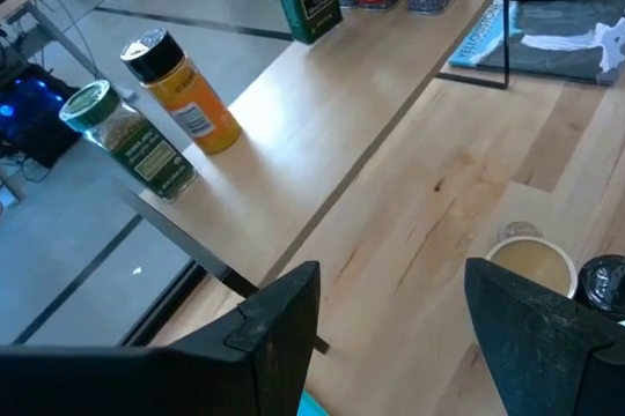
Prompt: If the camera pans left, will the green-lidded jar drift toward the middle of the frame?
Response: yes

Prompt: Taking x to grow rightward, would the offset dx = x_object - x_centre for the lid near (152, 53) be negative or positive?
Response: negative

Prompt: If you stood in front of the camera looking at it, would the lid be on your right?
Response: yes

